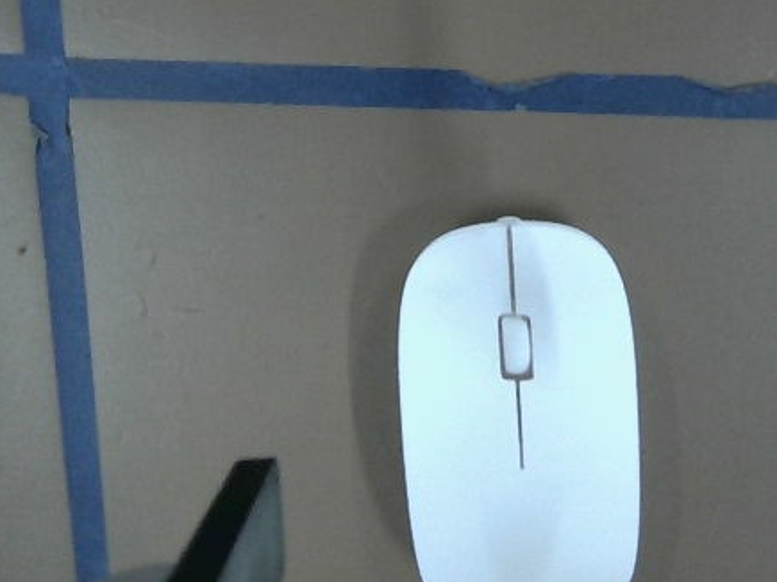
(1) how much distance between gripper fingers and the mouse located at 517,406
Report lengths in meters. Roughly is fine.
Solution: It's 0.04 m.
